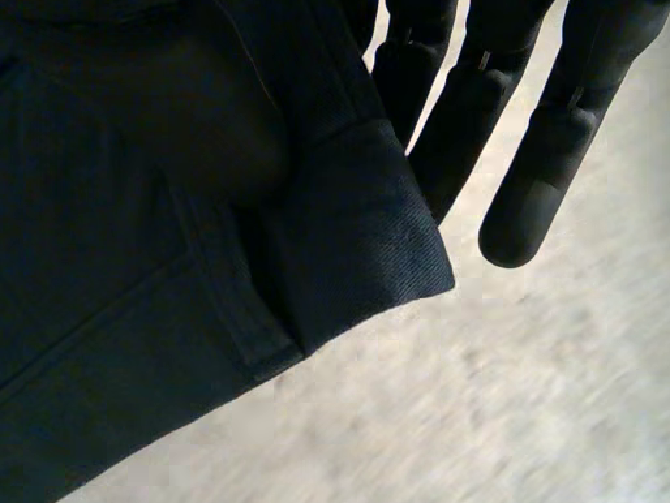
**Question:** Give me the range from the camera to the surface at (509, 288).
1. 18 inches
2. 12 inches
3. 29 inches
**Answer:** 3.

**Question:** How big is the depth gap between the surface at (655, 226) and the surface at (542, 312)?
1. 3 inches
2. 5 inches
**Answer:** 2.

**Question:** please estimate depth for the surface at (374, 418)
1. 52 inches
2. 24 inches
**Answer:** 2.

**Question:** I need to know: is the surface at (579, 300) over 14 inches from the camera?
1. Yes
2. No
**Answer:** 1.

